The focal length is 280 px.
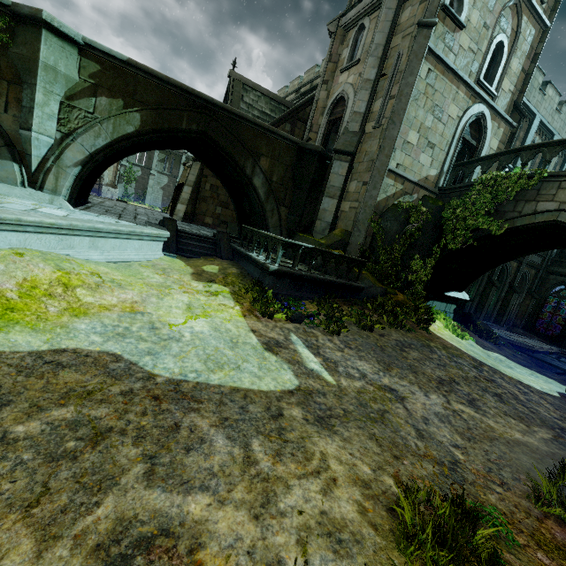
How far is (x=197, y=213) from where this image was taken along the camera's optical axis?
1861 cm

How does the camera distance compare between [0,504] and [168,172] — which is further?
[168,172]

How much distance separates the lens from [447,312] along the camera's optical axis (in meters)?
14.6

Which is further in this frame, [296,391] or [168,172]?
[168,172]

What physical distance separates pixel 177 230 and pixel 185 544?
10.9 m

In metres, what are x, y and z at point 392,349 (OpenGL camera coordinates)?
(3.00, -1.84, -7.78)

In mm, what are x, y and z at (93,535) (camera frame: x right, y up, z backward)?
(-1402, -1866, -2092)

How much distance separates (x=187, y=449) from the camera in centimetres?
301

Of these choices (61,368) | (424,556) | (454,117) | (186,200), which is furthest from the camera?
(186,200)

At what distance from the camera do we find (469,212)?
11.5 metres

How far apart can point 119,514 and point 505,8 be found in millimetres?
20221

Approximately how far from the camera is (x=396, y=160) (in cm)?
1170

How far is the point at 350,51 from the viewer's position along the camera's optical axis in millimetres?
14523

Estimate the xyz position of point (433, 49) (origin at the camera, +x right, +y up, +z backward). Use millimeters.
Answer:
(5753, 8924, -10797)

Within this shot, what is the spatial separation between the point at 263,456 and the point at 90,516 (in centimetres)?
159

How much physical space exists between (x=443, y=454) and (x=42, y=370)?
18.8 ft

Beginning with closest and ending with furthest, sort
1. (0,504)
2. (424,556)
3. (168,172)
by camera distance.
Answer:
(0,504) < (424,556) < (168,172)

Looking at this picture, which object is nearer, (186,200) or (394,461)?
(394,461)

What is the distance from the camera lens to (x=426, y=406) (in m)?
5.66

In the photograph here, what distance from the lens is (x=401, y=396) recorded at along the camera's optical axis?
227 inches

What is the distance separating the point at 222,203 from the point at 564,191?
1674 centimetres

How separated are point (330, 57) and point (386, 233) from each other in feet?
36.1

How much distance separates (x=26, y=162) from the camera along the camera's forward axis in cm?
860
